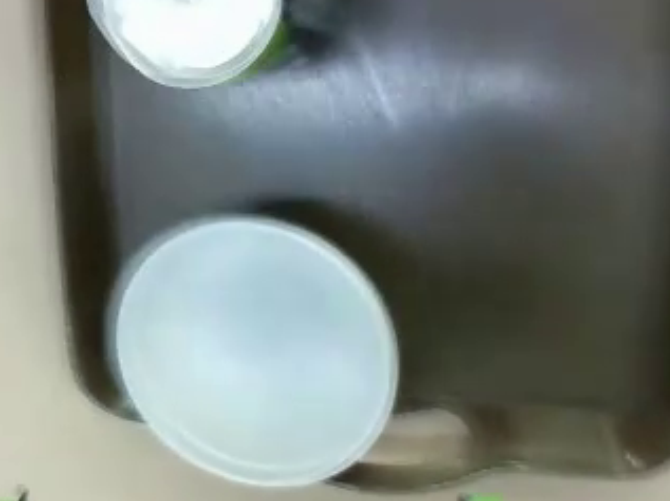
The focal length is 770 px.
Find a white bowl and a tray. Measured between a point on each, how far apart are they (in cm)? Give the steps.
White bowl: at (254, 343), depth ≈ 33.9 cm
Tray: at (508, 132), depth ≈ 29.2 cm
Gap in the image plane ≈ 13.4 cm
Depth gap = 33.9 - 29.2 = 4.7 cm
Distance = sqrt(gap in the image plane^2 + depth gap^2) = sqrt(13.4^2 + 4.7^2) = 14.2 cm
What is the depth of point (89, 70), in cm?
33.3
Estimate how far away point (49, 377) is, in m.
0.407
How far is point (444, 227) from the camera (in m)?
0.313
